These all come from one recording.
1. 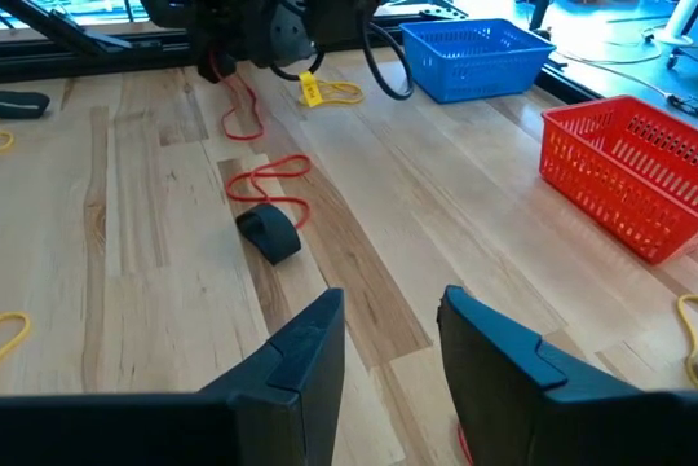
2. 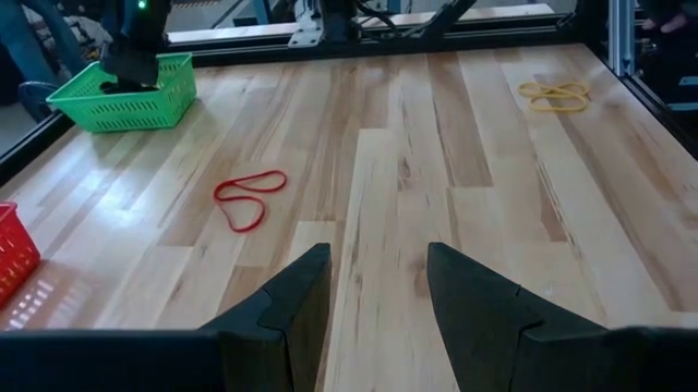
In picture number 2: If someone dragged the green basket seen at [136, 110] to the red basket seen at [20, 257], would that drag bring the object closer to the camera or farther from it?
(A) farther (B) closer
(B)
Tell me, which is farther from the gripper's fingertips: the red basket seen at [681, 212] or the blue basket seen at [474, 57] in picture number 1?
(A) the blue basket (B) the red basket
(A)
